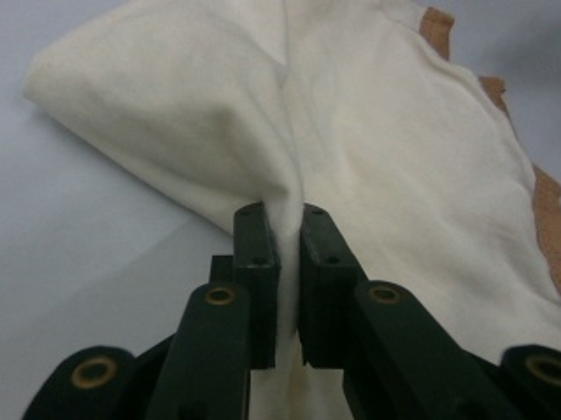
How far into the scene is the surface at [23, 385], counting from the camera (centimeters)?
I'd say 8.3 centimeters.

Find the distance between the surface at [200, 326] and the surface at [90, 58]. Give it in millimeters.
About 71 millimeters apart.

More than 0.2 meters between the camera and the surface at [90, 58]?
Nope

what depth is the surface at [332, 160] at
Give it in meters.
It's about 0.108 meters away.

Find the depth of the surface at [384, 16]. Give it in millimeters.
Approximately 159 millimeters.

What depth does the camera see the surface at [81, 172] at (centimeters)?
Around 10.8 centimeters.

